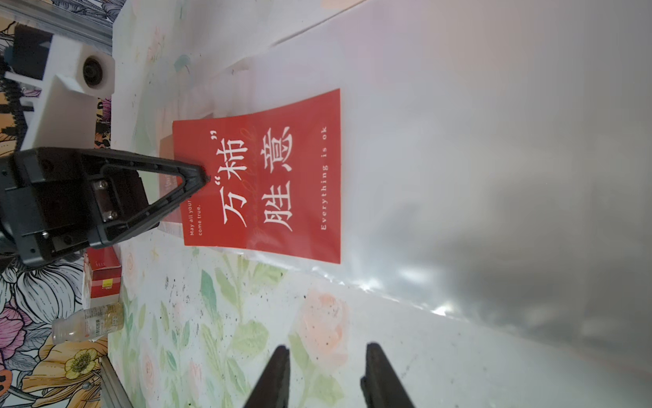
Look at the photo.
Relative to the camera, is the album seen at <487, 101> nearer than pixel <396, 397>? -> no
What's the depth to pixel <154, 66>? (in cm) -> 40.4 centimeters.
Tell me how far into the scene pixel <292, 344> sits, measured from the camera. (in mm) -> Pixel <292, 344> sits about 196 millimeters away.
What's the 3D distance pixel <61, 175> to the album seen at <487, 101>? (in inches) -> 10.0 inches
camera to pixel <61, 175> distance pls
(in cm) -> It's roughly 17.6 centimeters from the lens.
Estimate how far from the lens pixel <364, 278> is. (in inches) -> Roughly 6.1 inches.
